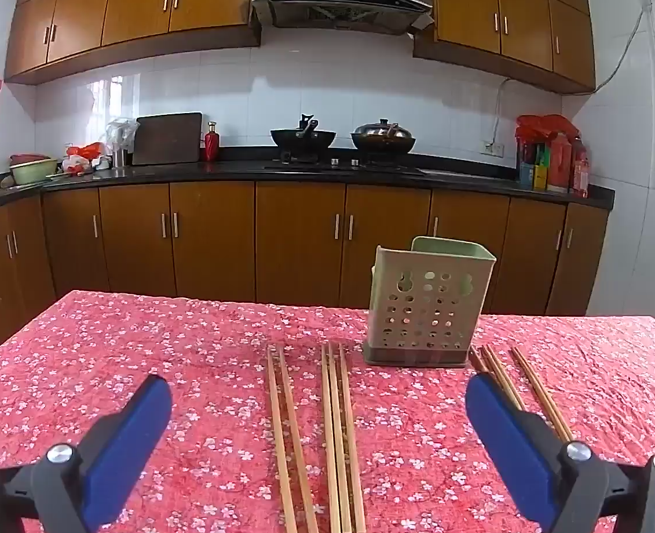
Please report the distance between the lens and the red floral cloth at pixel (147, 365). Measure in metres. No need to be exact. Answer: 0.4
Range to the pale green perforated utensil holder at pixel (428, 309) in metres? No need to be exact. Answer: 0.4
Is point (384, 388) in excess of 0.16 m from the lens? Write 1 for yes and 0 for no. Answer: 1
